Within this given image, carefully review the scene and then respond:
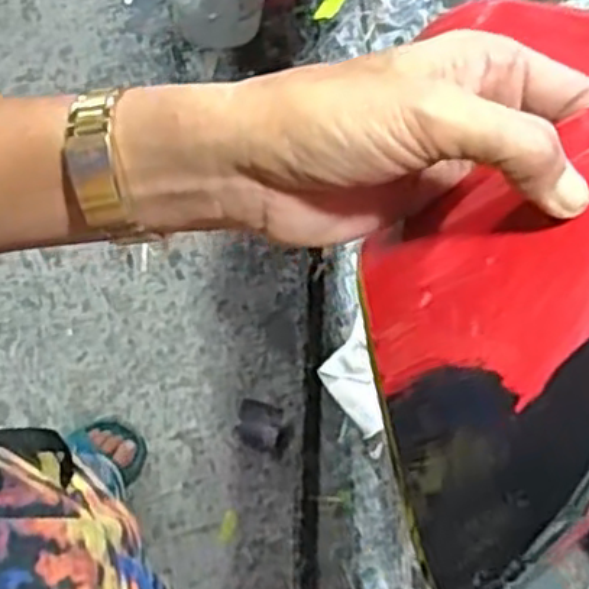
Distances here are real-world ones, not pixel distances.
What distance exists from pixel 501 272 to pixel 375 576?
0.442 metres

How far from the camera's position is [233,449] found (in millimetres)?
1423

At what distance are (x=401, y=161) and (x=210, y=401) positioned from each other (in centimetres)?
120.4

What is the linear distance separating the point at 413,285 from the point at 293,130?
7.9 cm

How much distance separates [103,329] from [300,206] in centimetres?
121.7

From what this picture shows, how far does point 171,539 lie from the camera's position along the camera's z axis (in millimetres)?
1385

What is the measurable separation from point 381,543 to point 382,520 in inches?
0.64

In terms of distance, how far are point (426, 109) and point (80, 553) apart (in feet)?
0.960

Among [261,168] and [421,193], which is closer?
[261,168]

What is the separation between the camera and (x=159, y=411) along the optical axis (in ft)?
4.730

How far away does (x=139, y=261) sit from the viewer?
4.983 feet

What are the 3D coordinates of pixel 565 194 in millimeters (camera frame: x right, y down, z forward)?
(81, -31, 278)

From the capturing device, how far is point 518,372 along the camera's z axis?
0.291 m

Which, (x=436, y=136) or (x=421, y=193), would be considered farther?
(x=421, y=193)

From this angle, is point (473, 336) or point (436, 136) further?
point (473, 336)

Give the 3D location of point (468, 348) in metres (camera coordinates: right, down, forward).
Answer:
(0.056, 0.017, 0.304)

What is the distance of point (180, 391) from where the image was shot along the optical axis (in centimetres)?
145.4

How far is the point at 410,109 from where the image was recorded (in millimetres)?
268

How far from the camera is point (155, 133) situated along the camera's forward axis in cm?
30.1

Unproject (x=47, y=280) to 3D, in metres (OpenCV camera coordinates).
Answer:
(-0.418, -0.024, 1.493)

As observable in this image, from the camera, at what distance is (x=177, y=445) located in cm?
142.9
